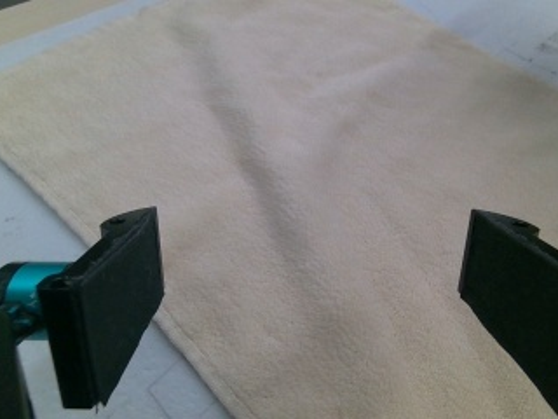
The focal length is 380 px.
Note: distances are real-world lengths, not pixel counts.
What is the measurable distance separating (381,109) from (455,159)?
0.06m

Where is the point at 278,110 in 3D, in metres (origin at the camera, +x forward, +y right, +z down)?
(0.266, -0.001, -0.069)

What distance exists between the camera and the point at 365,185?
0.777ft

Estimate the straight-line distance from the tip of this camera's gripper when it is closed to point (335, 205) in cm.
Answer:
11.6

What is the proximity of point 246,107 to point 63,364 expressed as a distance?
22.3 centimetres

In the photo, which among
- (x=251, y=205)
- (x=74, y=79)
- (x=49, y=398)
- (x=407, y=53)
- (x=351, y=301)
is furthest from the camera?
(x=407, y=53)

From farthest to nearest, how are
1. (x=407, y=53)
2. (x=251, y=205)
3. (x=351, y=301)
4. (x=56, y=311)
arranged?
1. (x=407, y=53)
2. (x=251, y=205)
3. (x=351, y=301)
4. (x=56, y=311)

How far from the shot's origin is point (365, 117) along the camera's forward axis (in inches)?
10.72

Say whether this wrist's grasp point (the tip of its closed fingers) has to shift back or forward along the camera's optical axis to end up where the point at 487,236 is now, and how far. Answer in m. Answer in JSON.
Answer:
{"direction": "back", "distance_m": 0.022}

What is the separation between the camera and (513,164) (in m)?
0.26

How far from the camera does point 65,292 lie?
0.06 metres

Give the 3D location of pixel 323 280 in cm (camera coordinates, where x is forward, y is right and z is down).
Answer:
(19.8, 2.3, 3.7)

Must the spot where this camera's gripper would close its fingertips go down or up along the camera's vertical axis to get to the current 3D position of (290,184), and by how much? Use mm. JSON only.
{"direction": "up", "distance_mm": 23}

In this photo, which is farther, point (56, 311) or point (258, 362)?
point (258, 362)

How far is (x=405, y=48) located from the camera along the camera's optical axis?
0.33 m

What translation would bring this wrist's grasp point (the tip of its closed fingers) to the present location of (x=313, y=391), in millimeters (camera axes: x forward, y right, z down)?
(54, 7, 74)

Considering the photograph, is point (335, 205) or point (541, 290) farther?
point (335, 205)

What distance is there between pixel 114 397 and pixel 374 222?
0.16 m

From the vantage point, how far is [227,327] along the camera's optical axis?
17.9 cm

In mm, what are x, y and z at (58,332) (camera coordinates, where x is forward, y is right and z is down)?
(64, -38, 21)

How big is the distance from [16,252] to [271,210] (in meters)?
0.13

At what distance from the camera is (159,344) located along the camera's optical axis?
17.1 centimetres

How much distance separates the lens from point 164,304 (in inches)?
7.16

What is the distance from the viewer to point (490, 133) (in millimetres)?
278

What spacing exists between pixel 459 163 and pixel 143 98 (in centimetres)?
22.0

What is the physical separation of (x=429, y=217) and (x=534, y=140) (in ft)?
0.40

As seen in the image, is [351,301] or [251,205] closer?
[351,301]
